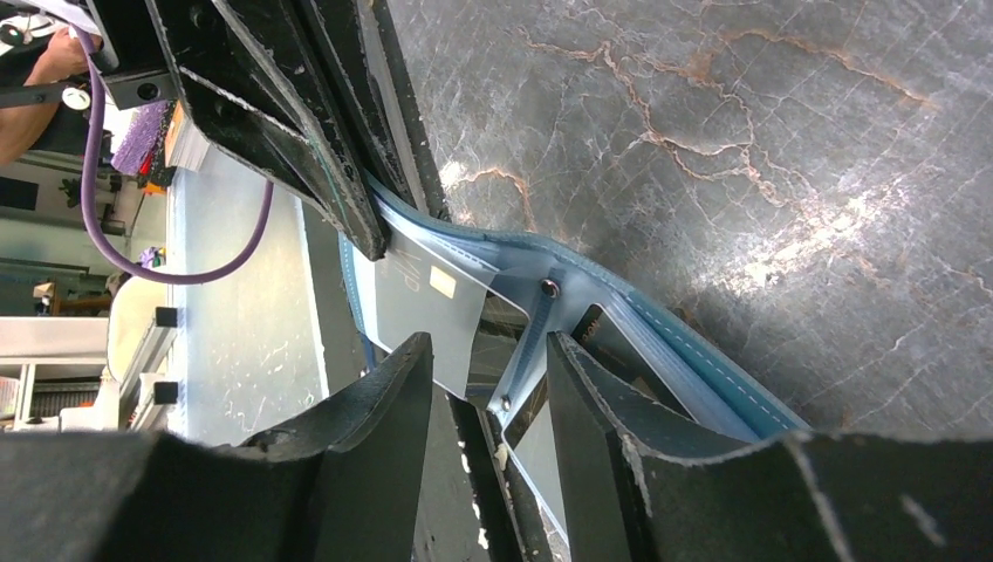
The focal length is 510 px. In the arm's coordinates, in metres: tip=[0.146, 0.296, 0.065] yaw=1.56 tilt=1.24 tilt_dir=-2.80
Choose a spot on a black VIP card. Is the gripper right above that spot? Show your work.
Black VIP card: at (597, 334)
Where the gripper would land: (502, 342)
Offset right in the picture ≈ 0.029 m
Offset up in the picture ≈ 0.000 m
Picture right, in the arm's axes = (cos(yaw), sin(yaw)) = (cos(1.56), sin(1.56)) = (0.011, 1.000)
Picture up, in the arm's axes = (-sin(yaw), cos(yaw)) = (-1.000, 0.011)
Move = offset right × picture right + offset up × picture up = 0.029 × (0.011, 1.000) + 0.000 × (-1.000, 0.011) = (0.000, 0.029) m
New position = tip + move = (0.146, 0.296) + (0.000, 0.029) = (0.146, 0.325) m
Length of the move = √(0.000² + 0.029²) = 0.029 m
Lined up (within 0.02 m)? 0.029 ≥ 0.02, so no
